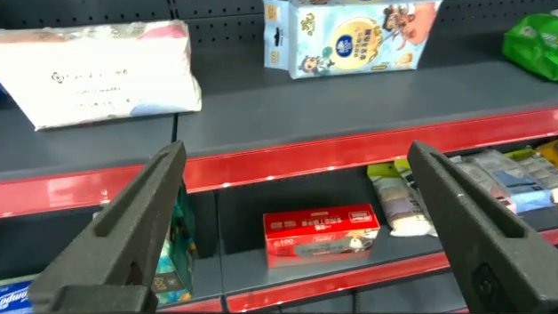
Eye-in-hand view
Checking the surface at (207, 46) against the surface at (2, 143), the farther from the camera turns out to be the surface at (207, 46).
The 3D distance between the surface at (274, 163) and the surface at (163, 139) comes to 14.4 centimetres.
The surface at (342, 146) has a depth from the camera of 36.3 centimetres.
Between the surface at (274, 163) and the surface at (129, 211), the one closer to the camera is the surface at (129, 211).
